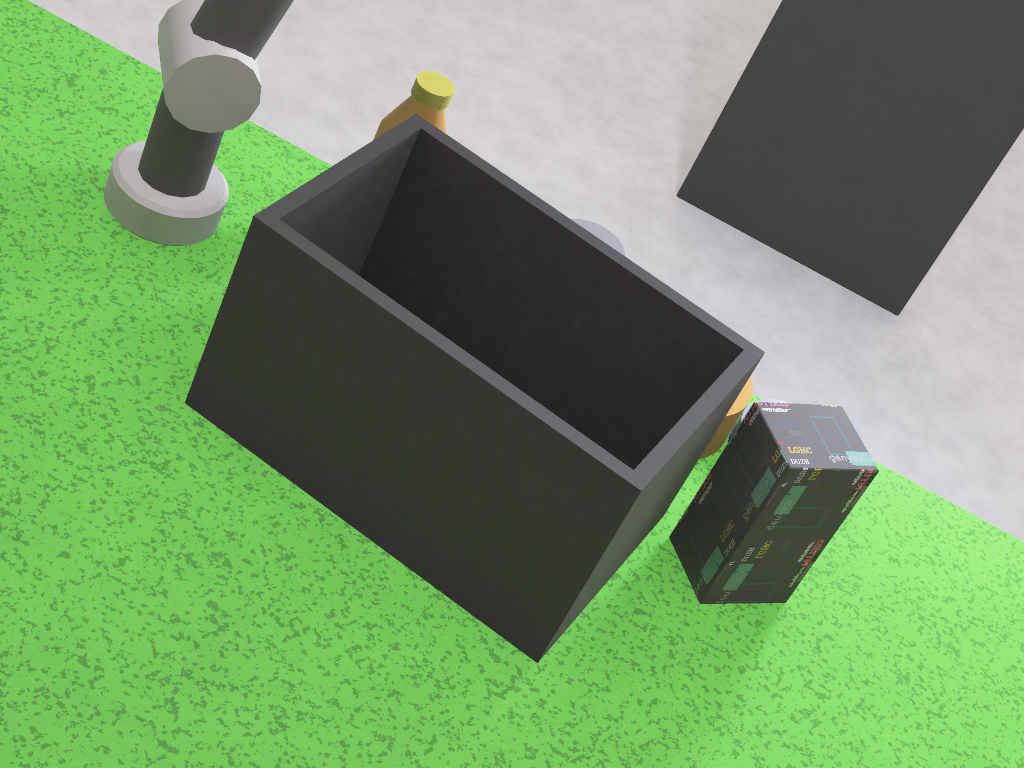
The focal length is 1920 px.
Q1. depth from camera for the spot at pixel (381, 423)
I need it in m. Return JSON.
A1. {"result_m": 1.24}

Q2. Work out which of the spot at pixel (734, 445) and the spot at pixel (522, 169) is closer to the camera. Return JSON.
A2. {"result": "spot at pixel (734, 445)"}

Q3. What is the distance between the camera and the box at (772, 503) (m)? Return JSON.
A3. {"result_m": 1.30}

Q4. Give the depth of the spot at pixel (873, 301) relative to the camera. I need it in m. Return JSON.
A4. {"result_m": 3.53}

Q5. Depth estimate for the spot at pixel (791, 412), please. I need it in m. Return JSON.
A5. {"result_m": 1.32}

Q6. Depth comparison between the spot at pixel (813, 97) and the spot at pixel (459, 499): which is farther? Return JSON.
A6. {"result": "spot at pixel (813, 97)"}

